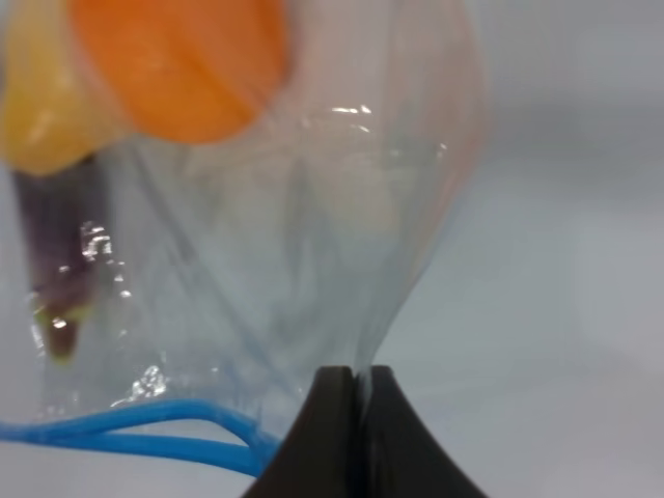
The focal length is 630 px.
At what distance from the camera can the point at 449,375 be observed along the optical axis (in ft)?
0.661

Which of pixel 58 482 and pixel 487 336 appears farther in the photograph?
pixel 58 482

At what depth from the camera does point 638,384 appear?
0.560 feet

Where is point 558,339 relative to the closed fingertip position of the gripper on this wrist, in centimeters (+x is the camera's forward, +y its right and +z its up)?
(6.2, 6.2, 0.4)

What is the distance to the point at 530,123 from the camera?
0.612ft

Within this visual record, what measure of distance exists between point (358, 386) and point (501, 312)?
0.319 ft

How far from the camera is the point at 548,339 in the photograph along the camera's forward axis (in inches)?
7.22

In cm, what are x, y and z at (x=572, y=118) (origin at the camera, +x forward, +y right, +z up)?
(17.9, 6.7, 3.7)

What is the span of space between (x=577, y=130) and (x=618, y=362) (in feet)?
0.213

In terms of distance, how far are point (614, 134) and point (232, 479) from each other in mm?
193

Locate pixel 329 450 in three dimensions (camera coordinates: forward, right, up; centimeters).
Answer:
(8.7, -0.1, -2.8)

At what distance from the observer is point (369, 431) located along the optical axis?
9.4cm

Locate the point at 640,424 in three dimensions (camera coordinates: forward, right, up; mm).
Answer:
(172, 82, -47)

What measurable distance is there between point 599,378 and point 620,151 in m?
0.062

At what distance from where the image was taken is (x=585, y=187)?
17.7 cm

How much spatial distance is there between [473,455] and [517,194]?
8.1 centimetres

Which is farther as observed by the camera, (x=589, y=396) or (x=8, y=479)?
(x=8, y=479)

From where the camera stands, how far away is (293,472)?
0.269ft

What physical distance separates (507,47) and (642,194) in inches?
2.32

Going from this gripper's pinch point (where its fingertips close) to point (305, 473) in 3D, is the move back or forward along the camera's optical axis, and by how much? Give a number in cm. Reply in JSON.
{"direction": "back", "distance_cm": 3.8}

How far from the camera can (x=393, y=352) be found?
0.704 ft

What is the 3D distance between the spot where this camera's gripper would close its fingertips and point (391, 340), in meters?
0.097

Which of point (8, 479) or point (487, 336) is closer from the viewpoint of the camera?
point (487, 336)

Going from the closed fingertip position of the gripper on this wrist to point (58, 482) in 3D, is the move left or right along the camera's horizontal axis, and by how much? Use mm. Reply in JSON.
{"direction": "left", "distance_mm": 142}

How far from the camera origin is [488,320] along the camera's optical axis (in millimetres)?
194
